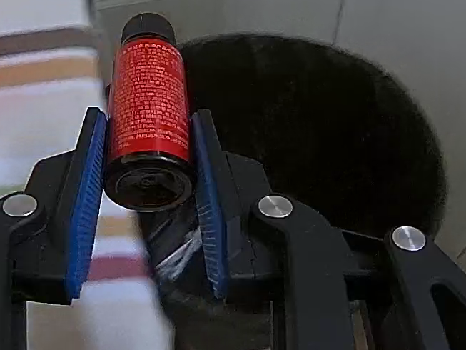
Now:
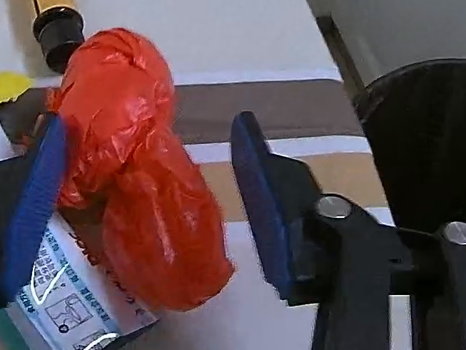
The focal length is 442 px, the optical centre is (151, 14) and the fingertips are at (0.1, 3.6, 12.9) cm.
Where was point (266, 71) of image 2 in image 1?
[43, 26]
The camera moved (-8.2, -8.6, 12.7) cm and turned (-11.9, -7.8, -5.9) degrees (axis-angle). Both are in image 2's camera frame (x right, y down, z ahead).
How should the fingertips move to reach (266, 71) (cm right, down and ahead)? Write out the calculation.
In image 1: (43, 26)
Lens distortion: small
Corrected for the turn = (43, 26) rotated by (11.9, 7.8, 5.9) degrees = (108, -74)
Parallax in x = 108 − 266 = -158 px
Pixels from centre = 108 − 151 = -43 px
Depth = (focal length × move right − pixels from centre × move ahead) / parallax = (442 × (-8.2) − (-43) × 12.7) / (-158) = (-3624.4 − (-546.1)) / (-158) = -3078.3 / (-158) = 19.5 cm
Right of the camera ≈ 5.2 cm
Down from the camera ≈ 2.6 cm
Offset = (right, down, depth) − fingertips = (5.2, 2.6, 19.5) − (0.1, 3.6, 12.9) = (5.1, -1.0, 6.6) cm
Between the fingers? no
